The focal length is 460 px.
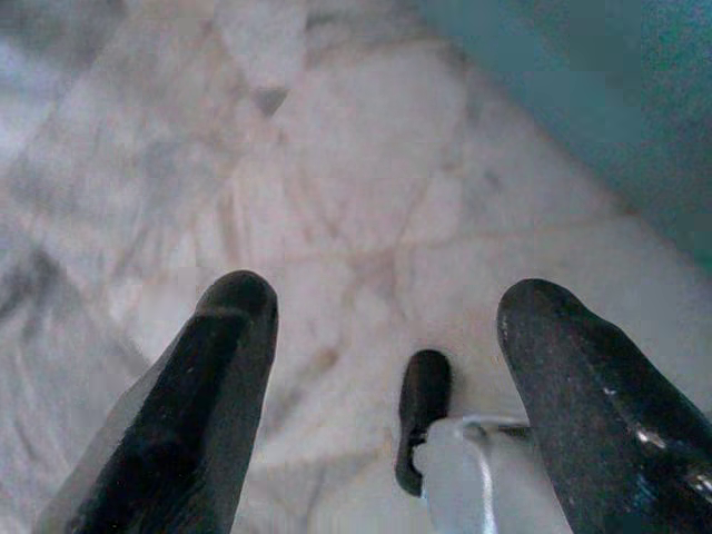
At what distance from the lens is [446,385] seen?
64.9cm

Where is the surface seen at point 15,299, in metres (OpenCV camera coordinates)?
(-0.559, 0.052, 0.725)

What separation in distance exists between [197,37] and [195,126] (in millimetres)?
167

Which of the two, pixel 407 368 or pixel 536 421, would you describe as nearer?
pixel 536 421

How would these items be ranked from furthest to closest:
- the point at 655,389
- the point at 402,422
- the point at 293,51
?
the point at 293,51 > the point at 402,422 > the point at 655,389

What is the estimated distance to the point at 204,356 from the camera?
0.224 ft

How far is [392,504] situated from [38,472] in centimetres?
53.8

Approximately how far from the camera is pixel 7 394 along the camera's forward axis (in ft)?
2.314

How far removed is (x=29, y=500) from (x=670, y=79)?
0.960 metres

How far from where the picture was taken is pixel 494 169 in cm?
71.6

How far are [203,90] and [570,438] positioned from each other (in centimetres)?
82.3

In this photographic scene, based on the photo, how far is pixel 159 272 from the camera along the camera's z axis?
0.719m

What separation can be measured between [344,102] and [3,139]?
592 mm

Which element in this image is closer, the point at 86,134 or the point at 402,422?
the point at 402,422

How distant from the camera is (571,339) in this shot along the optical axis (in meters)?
0.076

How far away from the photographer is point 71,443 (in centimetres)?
69.0

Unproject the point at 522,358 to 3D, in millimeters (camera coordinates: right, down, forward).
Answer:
(34, 19, 96)

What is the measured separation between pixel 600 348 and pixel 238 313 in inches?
2.39

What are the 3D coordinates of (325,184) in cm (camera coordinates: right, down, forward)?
(-5.8, -13.3, 72.5)

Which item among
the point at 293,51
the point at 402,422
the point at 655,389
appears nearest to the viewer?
the point at 655,389

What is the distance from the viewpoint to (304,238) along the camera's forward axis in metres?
0.714

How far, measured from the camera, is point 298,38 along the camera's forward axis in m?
0.769

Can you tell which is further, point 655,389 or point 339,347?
point 339,347
